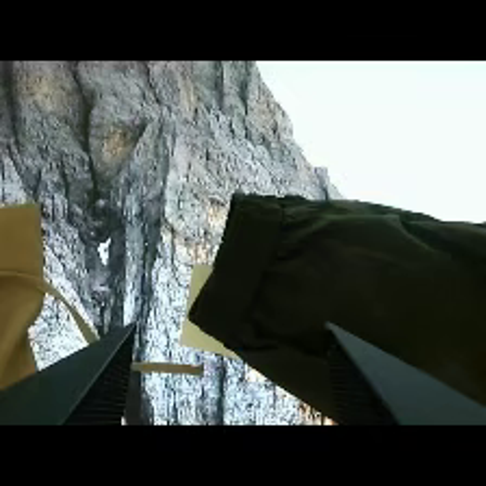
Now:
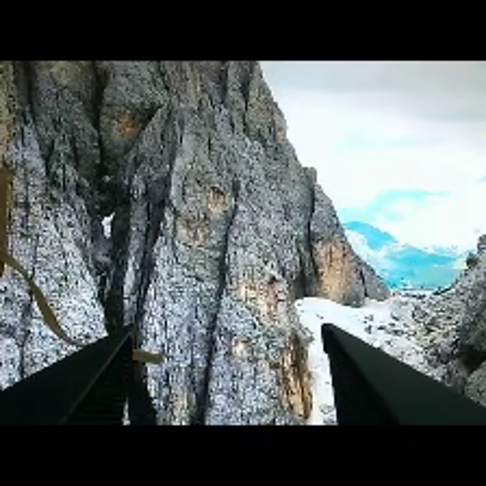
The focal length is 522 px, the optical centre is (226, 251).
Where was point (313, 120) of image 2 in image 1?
[338, 114]
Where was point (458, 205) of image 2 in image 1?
out of view
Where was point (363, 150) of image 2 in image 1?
[392, 139]
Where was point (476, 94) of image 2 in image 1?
out of view
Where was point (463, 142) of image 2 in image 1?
out of view
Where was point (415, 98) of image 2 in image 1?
[442, 79]
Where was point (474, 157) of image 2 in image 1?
out of view
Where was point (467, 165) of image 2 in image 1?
out of view
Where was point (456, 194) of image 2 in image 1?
out of view
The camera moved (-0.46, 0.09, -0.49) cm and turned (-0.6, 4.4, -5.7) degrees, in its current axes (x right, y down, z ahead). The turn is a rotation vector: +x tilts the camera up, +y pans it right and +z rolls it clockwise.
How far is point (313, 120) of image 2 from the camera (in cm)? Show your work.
In image 1: (338, 114)
Lens distortion: small
With the camera's turn undone = (338, 114) rotated by (0.6, -4.4, 5.7) degrees = (310, 120)
Shift in x = 310 − 313 = -3 px, too small to triangulate
Depth ≈ 63.4 cm
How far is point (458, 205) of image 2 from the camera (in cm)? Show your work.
In image 1: out of view, so can't triangulate
Depth ≈ 60.2 cm
